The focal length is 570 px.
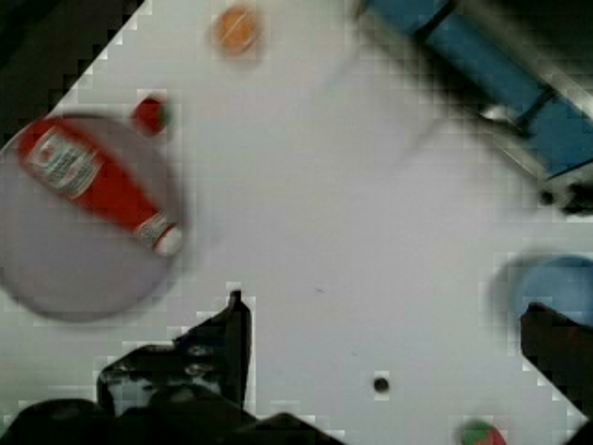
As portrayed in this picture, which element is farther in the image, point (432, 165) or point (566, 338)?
point (432, 165)

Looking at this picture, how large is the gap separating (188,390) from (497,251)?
2.152 feet

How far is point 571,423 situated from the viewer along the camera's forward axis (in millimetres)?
707

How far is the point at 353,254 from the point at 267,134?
0.574 feet

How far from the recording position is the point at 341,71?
682mm

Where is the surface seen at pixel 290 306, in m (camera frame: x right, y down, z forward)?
(-0.007, 0.099, 0.674)

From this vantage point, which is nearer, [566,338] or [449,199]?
[566,338]

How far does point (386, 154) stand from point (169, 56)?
0.278 metres

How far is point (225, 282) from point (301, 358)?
127mm

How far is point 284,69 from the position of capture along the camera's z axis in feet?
2.209

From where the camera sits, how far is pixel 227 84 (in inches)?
26.22

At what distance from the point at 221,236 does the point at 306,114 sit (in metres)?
0.177

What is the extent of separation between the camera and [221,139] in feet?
2.192

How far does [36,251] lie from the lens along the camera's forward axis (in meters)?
0.654

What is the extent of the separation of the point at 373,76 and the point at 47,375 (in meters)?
0.518

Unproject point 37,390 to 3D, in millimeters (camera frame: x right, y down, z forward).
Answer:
(-298, 194, 654)

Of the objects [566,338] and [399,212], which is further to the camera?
[399,212]

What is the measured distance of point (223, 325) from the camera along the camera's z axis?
0.445 ft

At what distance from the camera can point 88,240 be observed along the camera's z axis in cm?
66.1

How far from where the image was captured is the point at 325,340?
68.0 centimetres

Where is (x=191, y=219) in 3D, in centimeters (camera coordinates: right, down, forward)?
(-12.3, -0.3, 66.7)
